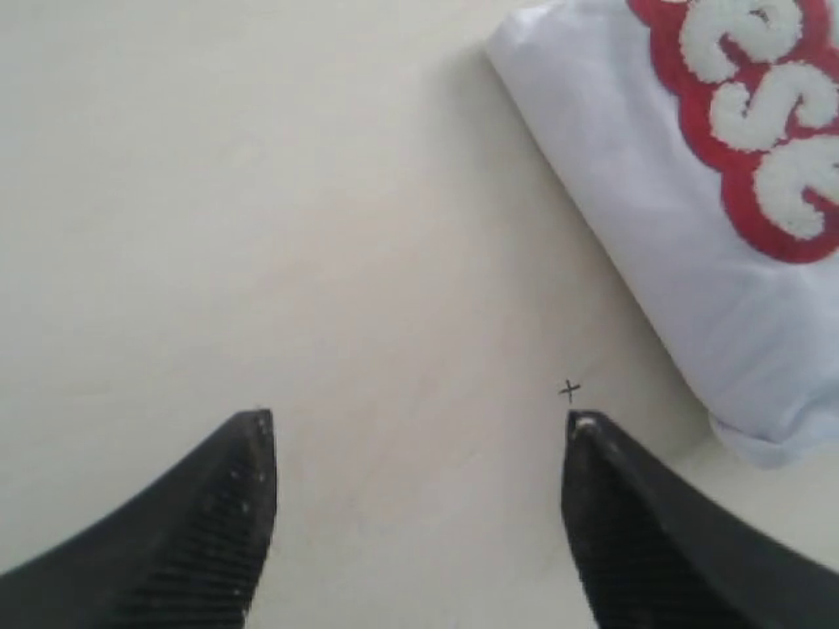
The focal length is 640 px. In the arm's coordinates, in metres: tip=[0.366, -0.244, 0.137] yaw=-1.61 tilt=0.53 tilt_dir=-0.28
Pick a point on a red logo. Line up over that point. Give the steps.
Red logo: pixel (750, 66)
Going straight down, the gripper lands at: (368, 418)
Offset right in the image: about 0.157 m
Offset up in the image: about 0.147 m
Image right, in the arm's axes = (cos(yaw), sin(yaw)) = (cos(-1.61), sin(-1.61)) = (-0.039, -0.999)
Image up, in the arm's axes = (-sin(yaw), cos(yaw)) = (0.999, -0.039)
Move = offset right * image right + offset up * image up = 0.157 * (-0.039, -0.999) + 0.147 * (0.999, -0.039) = (0.141, -0.163) m
Target = tip + move = (0.366, -0.244) + (0.141, -0.163) = (0.507, -0.407) m
Distance to move = sqrt(0.141^2 + (-0.163)^2) = 0.216 m
Lined up already (within 0.02 m)? 0.216 >= 0.02, so no
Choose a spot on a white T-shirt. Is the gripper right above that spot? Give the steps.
White T-shirt: pixel (683, 121)
Going straight down, the gripper lands at: (368, 418)
Offset right in the image: about 0.129 m
Offset up in the image: about 0.123 m
Image right, in the arm's axes = (cos(yaw), sin(yaw)) = (cos(-1.61), sin(-1.61)) = (-0.039, -0.999)
Image up, in the arm's axes = (-sin(yaw), cos(yaw)) = (0.999, -0.039)
Move = offset right * image right + offset up * image up = 0.129 * (-0.039, -0.999) + 0.123 * (0.999, -0.039) = (0.118, -0.134) m
Target = tip + move = (0.366, -0.244) + (0.118, -0.134) = (0.484, -0.378) m
Distance to move = sqrt(0.118^2 + (-0.134)^2) = 0.179 m
Lined up (within 0.02 m)? 0.179 >= 0.02, so no
